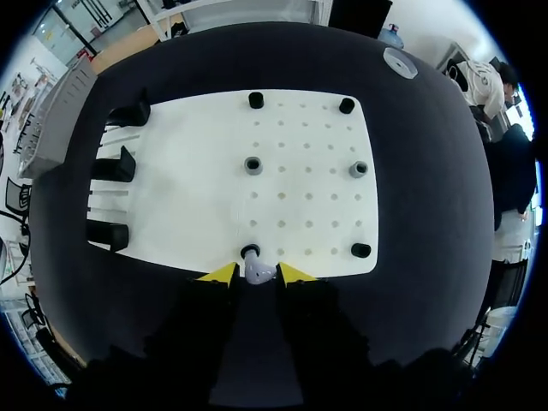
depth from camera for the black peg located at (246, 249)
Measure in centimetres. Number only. 11.7
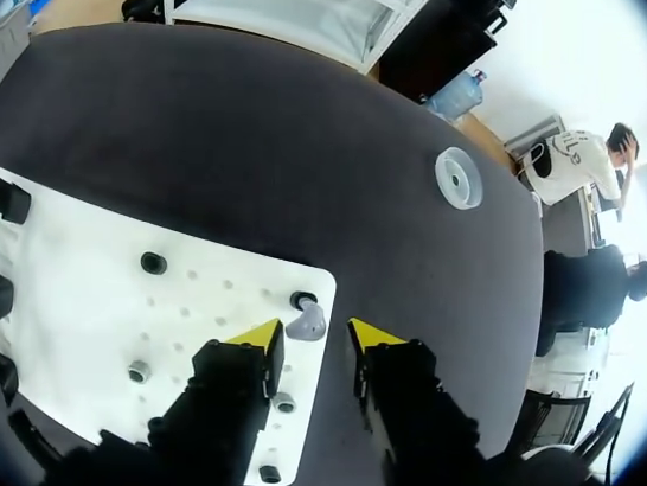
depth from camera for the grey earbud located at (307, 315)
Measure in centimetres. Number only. 10.4
